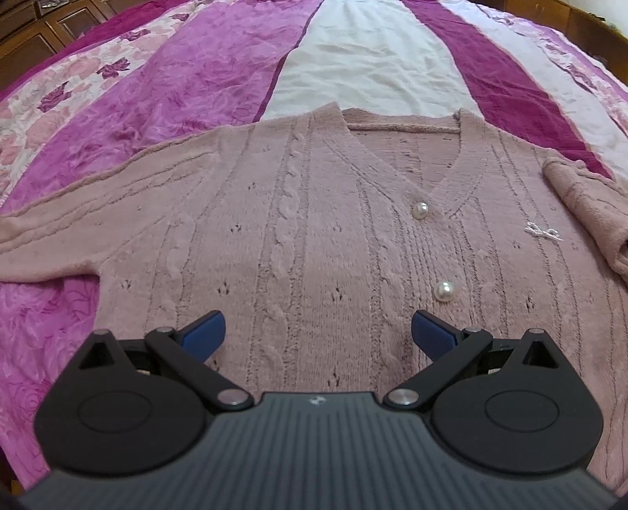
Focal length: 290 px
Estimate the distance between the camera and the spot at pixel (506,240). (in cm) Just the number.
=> 18.8
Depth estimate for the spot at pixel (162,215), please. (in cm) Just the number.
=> 21.6
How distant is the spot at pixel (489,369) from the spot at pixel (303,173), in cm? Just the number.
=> 20.4
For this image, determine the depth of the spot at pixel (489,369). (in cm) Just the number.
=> 8.0
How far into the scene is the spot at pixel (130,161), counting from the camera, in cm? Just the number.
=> 27.0
